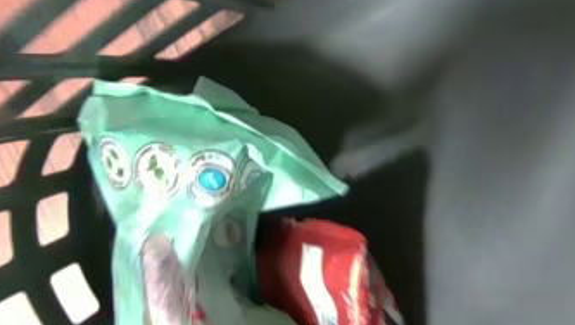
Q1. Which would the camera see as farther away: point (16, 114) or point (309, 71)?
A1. I'd go with point (309, 71).

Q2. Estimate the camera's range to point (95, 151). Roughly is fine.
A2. Around 16 cm.

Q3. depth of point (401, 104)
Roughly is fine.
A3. About 17 cm.

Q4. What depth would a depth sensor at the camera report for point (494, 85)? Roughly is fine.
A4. Roughly 16 cm.

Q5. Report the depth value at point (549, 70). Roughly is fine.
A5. Close to 15 cm.

